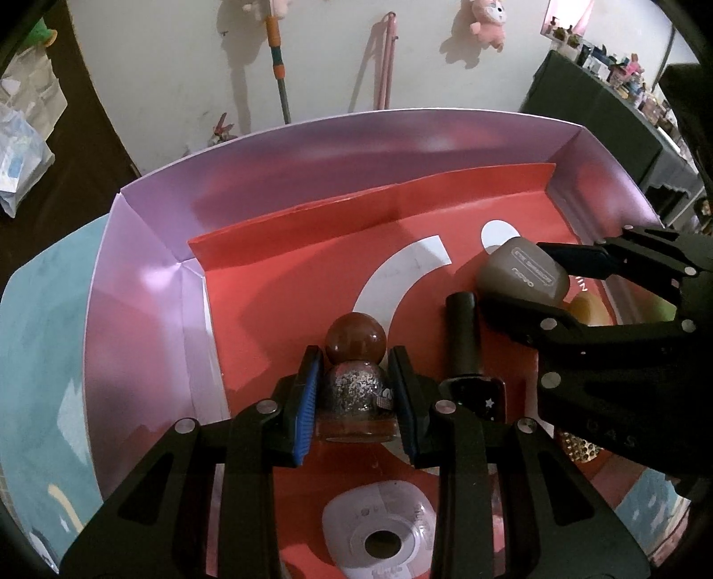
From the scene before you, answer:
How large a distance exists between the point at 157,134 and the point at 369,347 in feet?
3.892

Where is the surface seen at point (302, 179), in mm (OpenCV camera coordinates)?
(-25, -51, 127)

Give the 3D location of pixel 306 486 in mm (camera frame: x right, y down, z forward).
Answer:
(-22, 93, 99)

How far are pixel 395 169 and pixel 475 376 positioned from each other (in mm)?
111

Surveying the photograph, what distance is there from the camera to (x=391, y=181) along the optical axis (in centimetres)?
14.5

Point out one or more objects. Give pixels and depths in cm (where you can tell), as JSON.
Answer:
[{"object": "white round-cornered case", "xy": [379, 534]}, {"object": "glittery nail polish bottle", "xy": [355, 393], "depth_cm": 9.4}, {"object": "light blue cloth", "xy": [40, 356]}, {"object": "black nail polish bottle", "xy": [465, 344], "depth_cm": 11.6}, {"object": "pink box", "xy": [147, 284], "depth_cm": 10.2}]

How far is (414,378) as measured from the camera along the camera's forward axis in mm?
92

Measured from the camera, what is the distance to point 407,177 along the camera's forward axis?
0.479ft

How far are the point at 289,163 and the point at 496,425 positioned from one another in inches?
5.28

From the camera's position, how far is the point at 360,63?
75.1cm

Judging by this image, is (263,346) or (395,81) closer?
(263,346)

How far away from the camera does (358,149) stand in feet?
0.402

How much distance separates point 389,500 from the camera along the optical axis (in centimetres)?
8.0

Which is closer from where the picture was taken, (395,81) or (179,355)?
(179,355)

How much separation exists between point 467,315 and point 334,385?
7.0cm

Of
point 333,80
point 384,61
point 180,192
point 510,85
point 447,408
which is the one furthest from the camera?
point 510,85

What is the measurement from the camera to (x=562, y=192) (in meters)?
0.184

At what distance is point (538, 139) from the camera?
0.468ft
